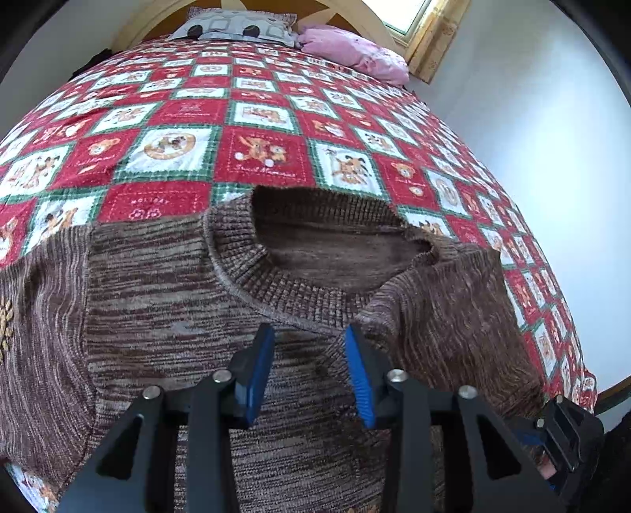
> What's the range from the camera to the patchwork quilt near x=256, y=154 in inches?
Looks like 8.2 inches.
> Say which is nearer to the lens: the point at x=145, y=343 or the point at x=434, y=180.
That's the point at x=145, y=343.
> Estimate, in the real 3D scene, the distance from the patchwork quilt near x=256, y=154 to the point at x=171, y=328. (Unit: inches)
About 6.8 inches.
> The point at x=254, y=305 or the point at x=171, y=328: which one is nearer the camera?
The point at x=171, y=328, it seems.
